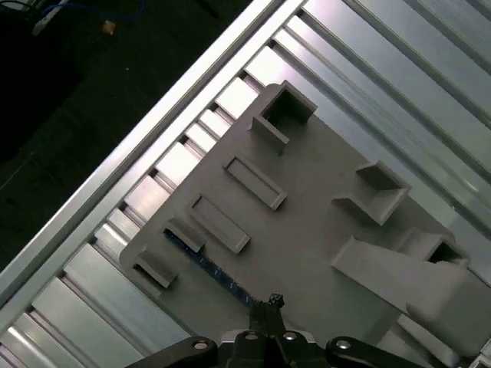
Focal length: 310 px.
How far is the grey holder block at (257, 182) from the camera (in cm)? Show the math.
Real span: about 5.6 cm
Opposite edges: (230, 159), (281, 203)
Apparent span = sqrt((281 - 230)^2 + (203 - 159)^2) = 67 px
Depth = focal length * real span / apparent span = 310 * 5.6 / 67 = 25.9 cm
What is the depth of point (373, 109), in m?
0.274
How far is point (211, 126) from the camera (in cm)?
27.1
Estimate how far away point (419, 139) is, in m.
0.273
